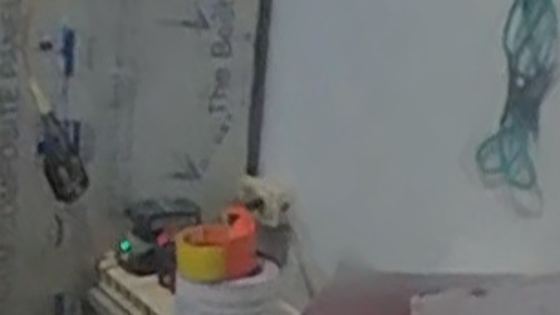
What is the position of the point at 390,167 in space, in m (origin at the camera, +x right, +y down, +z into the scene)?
(0.190, 0.018, 1.913)

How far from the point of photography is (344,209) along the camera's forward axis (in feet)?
6.19

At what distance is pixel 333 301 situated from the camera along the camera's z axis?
48.48 inches

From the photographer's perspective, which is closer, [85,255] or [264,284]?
[264,284]

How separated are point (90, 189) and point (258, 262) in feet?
1.05

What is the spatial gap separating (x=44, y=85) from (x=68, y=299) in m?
0.44

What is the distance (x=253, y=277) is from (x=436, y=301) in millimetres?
491

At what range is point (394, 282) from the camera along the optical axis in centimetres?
123.2

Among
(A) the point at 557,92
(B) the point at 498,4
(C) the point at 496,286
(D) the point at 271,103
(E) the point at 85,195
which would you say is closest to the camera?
(C) the point at 496,286

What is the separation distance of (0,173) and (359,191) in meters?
0.62

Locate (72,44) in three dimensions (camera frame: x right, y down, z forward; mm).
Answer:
(-295, -160, 1564)

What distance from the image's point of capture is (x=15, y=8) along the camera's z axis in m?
1.46

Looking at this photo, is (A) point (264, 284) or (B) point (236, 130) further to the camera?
(B) point (236, 130)

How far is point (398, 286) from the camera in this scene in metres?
1.23

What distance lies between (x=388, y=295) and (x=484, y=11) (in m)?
0.88

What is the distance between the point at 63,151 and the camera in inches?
62.60

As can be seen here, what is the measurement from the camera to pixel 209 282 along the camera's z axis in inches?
58.95

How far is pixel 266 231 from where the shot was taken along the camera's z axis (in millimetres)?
1793

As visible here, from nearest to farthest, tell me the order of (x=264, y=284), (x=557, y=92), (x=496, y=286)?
(x=496, y=286) < (x=557, y=92) < (x=264, y=284)

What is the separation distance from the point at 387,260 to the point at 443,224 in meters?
0.13

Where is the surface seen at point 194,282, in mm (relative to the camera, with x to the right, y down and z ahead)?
(-116, 171, 1497)

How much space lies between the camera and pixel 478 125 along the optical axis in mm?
1971

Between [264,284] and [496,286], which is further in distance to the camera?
[264,284]
